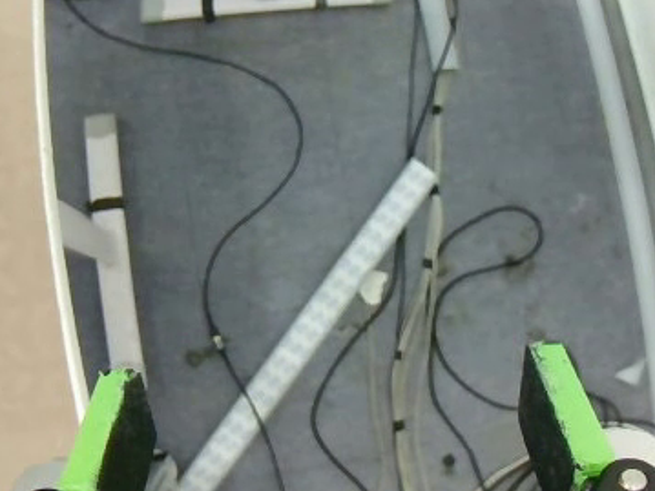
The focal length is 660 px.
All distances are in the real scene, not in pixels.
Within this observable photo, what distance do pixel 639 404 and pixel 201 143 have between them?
104.7 centimetres

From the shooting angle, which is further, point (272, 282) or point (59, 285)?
point (272, 282)

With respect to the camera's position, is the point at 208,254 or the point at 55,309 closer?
the point at 55,309

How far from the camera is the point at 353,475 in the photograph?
120.6 centimetres

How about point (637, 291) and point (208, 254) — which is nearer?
point (208, 254)

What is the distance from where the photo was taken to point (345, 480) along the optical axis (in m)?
1.204

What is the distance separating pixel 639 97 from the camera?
1.289 meters

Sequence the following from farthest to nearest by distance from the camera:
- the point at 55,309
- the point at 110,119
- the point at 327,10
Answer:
the point at 327,10
the point at 110,119
the point at 55,309

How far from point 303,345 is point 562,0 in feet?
3.074

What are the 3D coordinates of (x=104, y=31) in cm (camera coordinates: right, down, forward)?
(-45.0, -41.9, 122.5)

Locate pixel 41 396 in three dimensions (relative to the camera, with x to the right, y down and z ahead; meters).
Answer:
(-0.152, 0.081, 0.323)

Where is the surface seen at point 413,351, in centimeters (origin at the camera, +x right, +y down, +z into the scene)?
(16.1, 20.2, 123.8)

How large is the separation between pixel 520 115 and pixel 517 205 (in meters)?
0.189

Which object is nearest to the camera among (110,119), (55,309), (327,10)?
(55,309)

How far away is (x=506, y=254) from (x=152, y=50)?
31.77 inches

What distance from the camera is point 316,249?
123.1cm

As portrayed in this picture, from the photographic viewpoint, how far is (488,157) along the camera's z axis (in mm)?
1290

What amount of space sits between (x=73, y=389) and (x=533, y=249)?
3.619 ft

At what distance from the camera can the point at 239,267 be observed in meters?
1.214

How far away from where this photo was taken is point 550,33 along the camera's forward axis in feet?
4.377

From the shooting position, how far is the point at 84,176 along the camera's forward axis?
1.197 metres

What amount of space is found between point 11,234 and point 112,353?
2.787 feet

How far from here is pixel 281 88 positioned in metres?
1.251
